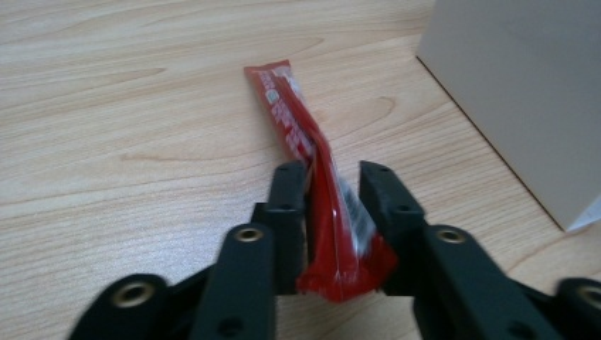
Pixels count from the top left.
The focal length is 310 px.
Assess if the surface at (x=236, y=200) is at a larger distance from the camera than the surface at (x=192, y=111). (yes/no)
no
Find the distance between the surface at (x=67, y=53) and the camera.
0.179 m.
The surface at (x=98, y=264) is how far from the camera?
That's 0.115 m.
Tell me how far into the scene the surface at (x=21, y=51) sits, measured from the camera.
The camera is 0.177 m from the surface at (x=21, y=51).
What distance is the surface at (x=430, y=197) from the camera at?
About 0.137 m.
Where along the depth axis is the surface at (x=210, y=225), counting from the camera?
About 0.125 m.
How far is the surface at (x=430, y=197) to the surface at (x=192, y=111)?
0.124 m
